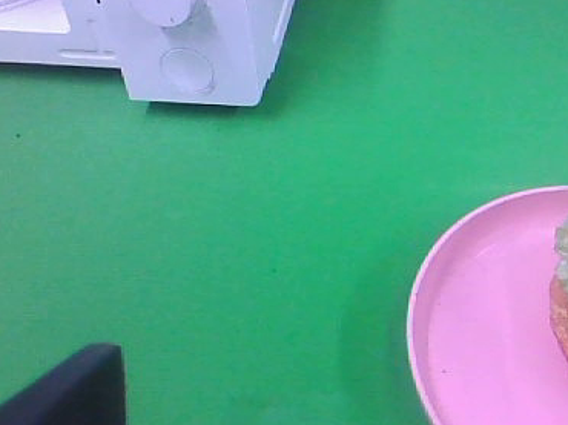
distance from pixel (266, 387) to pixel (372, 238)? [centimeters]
11.3

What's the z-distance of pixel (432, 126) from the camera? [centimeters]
51.9

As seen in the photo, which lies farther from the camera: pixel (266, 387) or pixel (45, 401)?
pixel (266, 387)

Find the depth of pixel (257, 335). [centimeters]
42.2

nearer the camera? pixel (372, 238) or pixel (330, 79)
pixel (372, 238)

